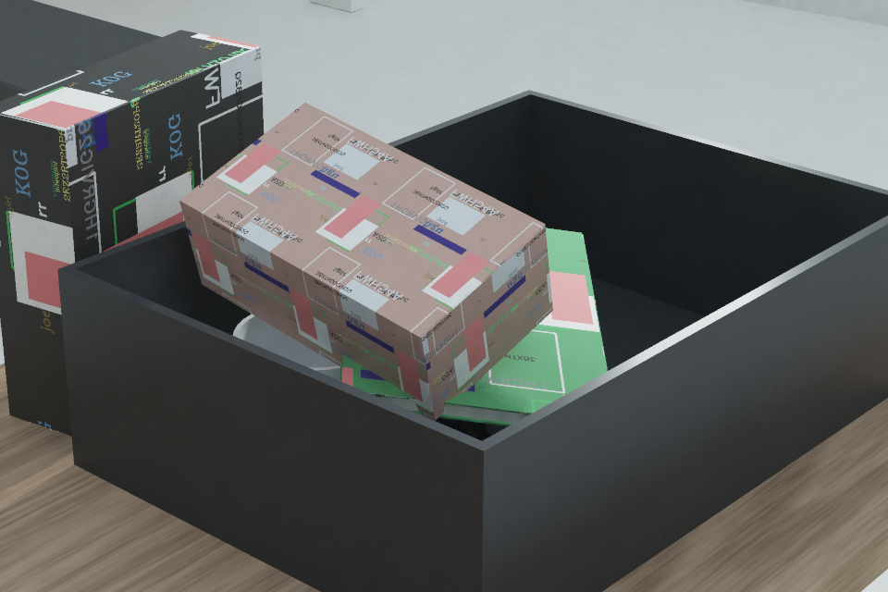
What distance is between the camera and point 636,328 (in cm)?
127.8

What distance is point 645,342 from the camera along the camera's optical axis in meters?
1.260

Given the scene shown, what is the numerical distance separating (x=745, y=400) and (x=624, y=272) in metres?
0.278

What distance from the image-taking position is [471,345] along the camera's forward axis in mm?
1010

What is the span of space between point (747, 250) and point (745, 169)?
53mm

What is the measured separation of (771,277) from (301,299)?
35.5 cm

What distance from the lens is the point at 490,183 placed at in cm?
133.1

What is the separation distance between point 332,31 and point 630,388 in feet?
10.104

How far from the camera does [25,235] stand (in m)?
1.111

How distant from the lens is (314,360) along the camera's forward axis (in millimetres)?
1136

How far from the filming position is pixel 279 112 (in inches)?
139.59

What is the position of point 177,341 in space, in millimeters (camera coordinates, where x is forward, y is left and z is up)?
(1020, 136, -23)

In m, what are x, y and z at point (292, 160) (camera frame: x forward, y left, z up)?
(1.072, 0.081, 0.073)

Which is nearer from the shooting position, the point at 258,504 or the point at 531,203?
the point at 258,504

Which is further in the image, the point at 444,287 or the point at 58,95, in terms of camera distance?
the point at 58,95

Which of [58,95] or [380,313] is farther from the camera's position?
[58,95]

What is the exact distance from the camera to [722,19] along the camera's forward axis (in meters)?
4.067
